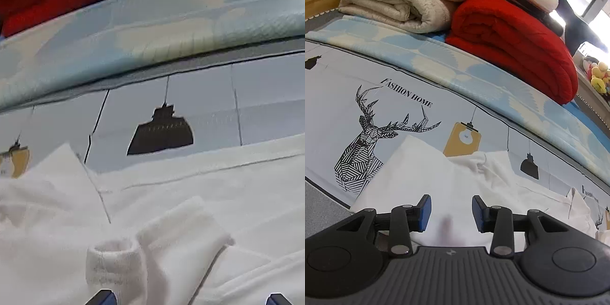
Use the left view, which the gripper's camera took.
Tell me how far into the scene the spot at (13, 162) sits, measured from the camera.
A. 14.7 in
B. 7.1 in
A
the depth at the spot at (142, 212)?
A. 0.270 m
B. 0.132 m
A
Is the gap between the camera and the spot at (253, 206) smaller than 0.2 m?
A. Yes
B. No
B
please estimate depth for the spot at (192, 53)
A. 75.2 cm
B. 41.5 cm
B
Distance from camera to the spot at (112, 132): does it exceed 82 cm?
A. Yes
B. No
B
